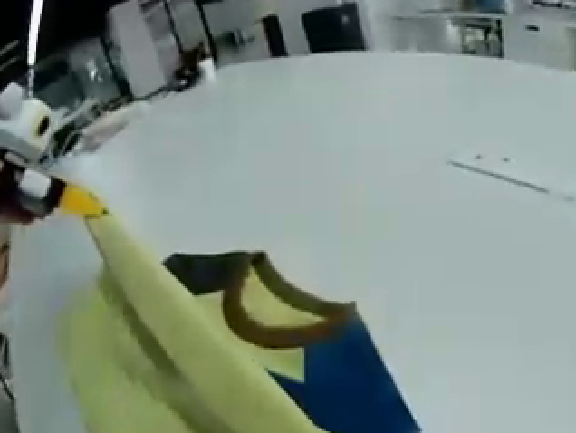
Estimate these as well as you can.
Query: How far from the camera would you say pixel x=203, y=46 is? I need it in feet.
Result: 19.0
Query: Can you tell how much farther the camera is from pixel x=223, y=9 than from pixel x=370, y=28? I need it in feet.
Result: 8.9
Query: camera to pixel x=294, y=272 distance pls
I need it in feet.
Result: 1.1
